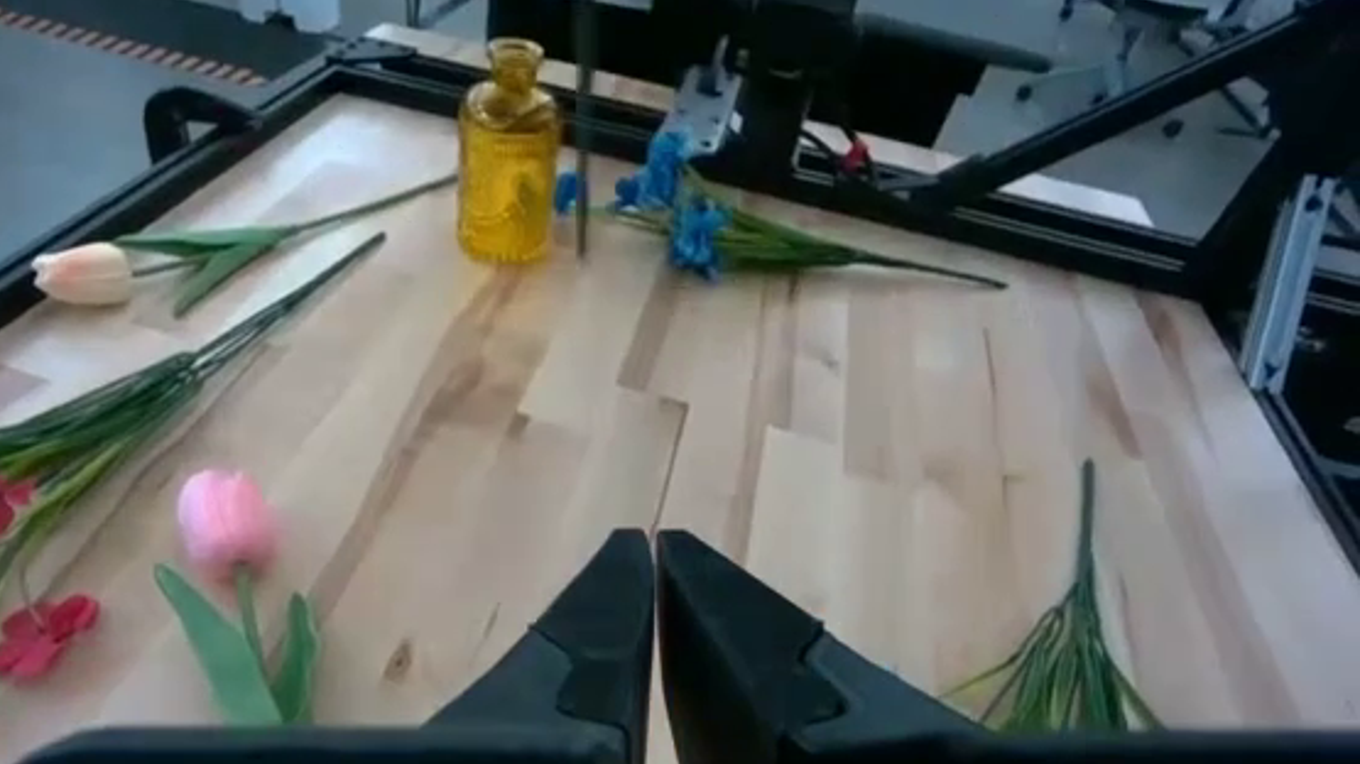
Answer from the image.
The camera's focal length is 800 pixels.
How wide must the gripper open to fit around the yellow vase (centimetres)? 6
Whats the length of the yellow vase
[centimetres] 13
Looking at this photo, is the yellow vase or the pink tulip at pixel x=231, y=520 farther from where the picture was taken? yellow vase
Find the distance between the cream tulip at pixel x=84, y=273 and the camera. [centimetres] 42
